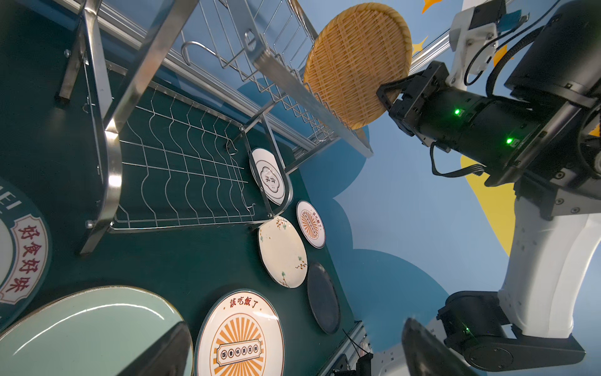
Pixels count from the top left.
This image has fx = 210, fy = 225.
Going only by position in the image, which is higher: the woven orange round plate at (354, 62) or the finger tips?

the woven orange round plate at (354, 62)

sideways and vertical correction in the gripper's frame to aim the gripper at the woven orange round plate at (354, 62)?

9.4 centimetres to the right, 12.3 centimetres up

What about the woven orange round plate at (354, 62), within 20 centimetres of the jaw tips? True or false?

false

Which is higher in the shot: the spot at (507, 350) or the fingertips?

the fingertips

